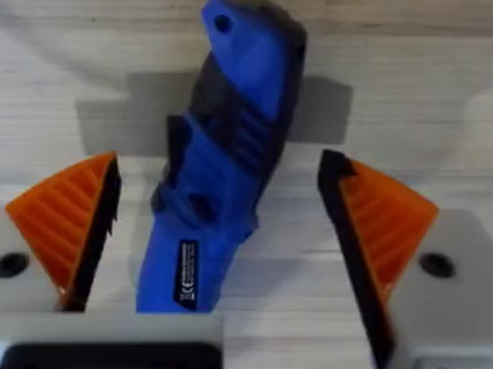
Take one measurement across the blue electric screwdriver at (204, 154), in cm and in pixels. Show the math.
Real size ~ 4.8 cm
Edge pixels: (169, 144), (271, 175)
Size in pixels = sqrt((271 - 169)**2 + (175 - 144)**2) = 107 px
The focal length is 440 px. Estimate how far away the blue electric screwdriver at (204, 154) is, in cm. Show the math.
Depth = focal length * real size / size in pixels = 440 * 4.8 / 107 = 19.7 cm
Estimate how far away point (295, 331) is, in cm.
32.3
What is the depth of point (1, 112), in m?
0.221
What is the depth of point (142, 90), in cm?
21.5
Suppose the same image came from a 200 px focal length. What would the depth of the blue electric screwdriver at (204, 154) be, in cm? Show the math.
Depth = focal length * real size / size in pixels = 200 * 4.8 / 107 = 9.0 cm
